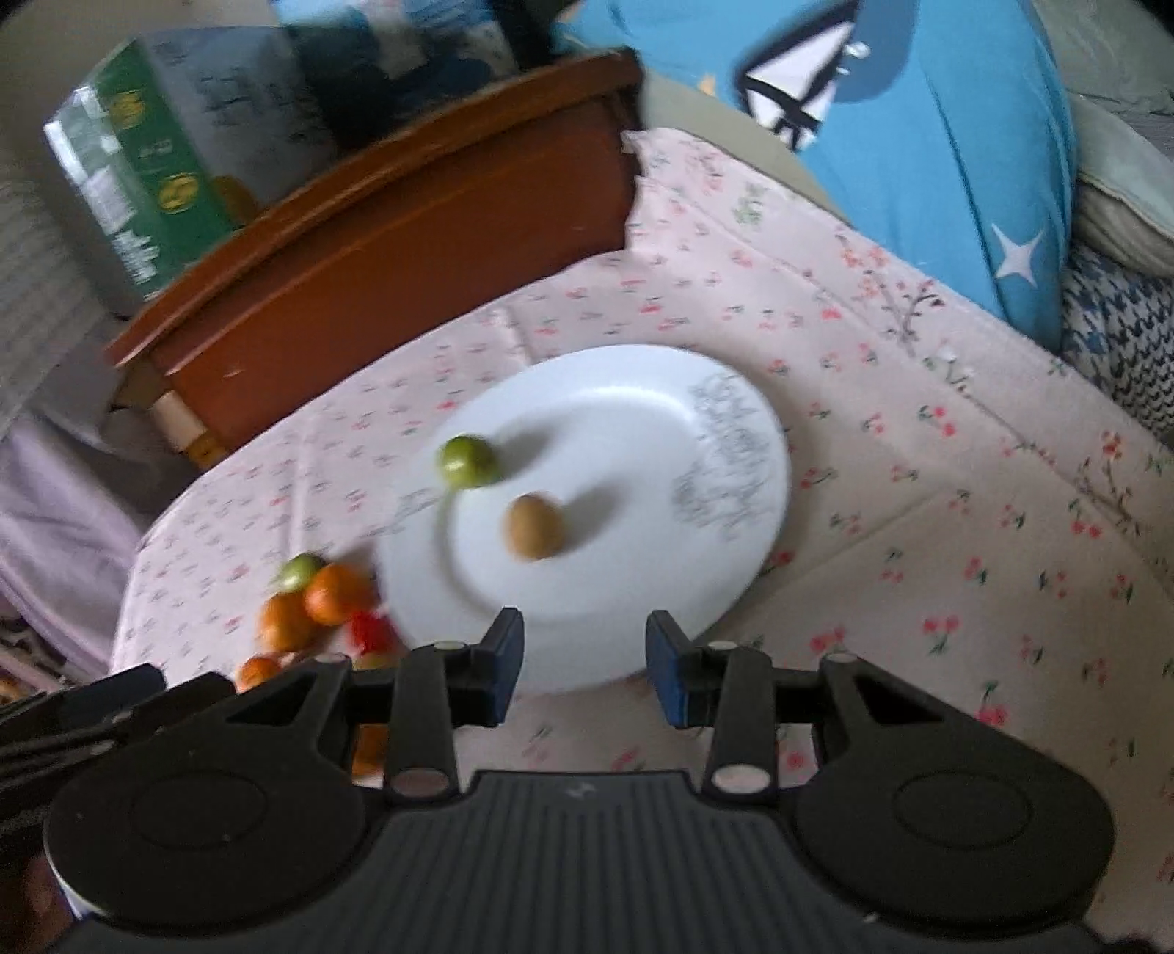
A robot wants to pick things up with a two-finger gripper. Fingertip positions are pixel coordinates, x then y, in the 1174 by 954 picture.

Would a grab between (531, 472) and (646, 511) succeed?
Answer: No

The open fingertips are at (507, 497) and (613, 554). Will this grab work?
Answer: Yes

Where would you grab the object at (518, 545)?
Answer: [[490, 591], [587, 488]]

